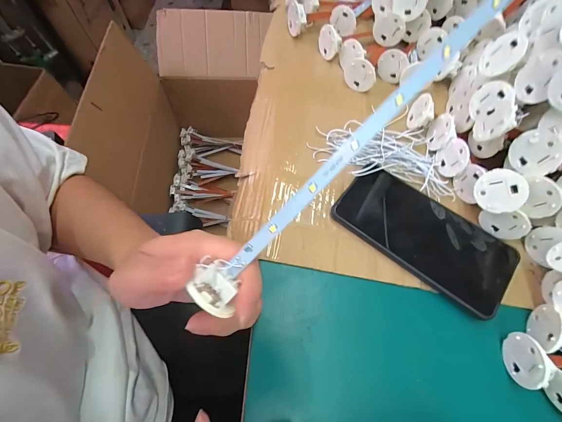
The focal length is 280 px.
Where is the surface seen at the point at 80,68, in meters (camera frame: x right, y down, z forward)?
(-0.862, -0.609, 1.222)

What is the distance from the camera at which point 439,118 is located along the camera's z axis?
31.3 centimetres

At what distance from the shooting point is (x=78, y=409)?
28.0cm

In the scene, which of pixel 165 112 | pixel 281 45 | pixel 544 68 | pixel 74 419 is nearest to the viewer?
pixel 544 68

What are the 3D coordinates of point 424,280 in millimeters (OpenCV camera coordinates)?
(128, 62, 254)

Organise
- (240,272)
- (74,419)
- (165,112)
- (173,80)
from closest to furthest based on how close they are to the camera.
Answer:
(240,272), (74,419), (173,80), (165,112)

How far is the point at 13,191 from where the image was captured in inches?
9.08

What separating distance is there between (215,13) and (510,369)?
3.662ft

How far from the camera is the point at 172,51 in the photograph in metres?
0.987

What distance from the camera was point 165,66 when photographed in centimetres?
103.5

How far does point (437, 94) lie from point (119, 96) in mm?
1020

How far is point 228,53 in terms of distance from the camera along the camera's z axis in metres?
1.036

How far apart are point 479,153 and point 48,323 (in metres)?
0.448

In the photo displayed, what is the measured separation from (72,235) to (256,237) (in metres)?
0.225

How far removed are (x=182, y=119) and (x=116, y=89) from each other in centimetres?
23.0

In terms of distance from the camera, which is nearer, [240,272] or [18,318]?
[240,272]

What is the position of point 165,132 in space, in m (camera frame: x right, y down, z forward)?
(-0.453, -0.308, 1.115)

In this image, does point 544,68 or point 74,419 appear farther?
point 74,419

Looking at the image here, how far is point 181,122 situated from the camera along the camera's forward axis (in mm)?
1105

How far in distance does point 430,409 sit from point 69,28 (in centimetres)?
150.7

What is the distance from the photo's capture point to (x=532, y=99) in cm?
24.3

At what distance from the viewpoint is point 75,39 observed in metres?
1.105

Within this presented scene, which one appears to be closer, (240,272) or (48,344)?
(240,272)
